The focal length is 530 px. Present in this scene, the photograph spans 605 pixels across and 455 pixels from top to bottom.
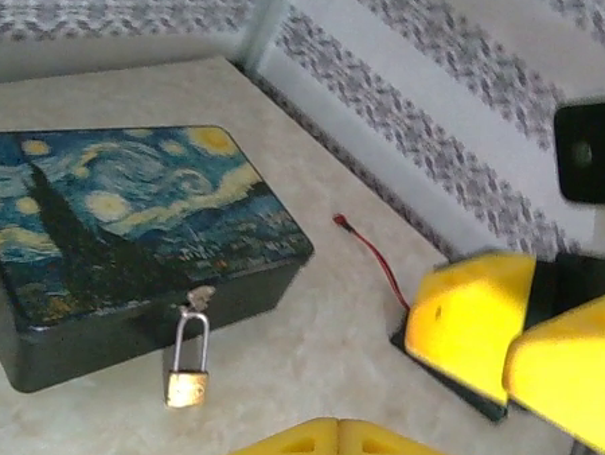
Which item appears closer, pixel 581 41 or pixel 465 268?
pixel 465 268

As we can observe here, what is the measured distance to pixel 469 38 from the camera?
67.9 centimetres

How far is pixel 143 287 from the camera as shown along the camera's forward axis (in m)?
0.370

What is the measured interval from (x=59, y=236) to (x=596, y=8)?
0.597 meters

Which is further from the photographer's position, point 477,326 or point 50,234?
point 50,234

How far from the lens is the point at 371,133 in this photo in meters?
0.810

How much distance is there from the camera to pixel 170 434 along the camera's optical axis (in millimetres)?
393

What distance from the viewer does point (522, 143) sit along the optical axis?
0.679m

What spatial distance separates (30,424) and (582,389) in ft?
1.175

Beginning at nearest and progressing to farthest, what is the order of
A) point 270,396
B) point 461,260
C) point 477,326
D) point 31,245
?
point 477,326
point 461,260
point 31,245
point 270,396

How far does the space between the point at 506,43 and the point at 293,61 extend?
336 mm

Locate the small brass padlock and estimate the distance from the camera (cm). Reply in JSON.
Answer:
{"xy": [187, 378], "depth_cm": 40.3}

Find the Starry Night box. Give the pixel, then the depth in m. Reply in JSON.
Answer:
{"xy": [114, 236], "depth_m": 0.391}

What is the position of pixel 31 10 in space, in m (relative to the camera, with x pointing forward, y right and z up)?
(0.576, -0.282, 0.226)

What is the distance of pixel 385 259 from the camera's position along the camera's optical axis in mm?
654

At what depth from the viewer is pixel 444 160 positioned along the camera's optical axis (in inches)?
29.61

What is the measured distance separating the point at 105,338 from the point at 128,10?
458 mm

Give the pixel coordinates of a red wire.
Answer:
[379,259]

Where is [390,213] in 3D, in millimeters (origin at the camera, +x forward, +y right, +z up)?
(732, 123, 19)

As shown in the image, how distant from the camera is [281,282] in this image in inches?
18.70
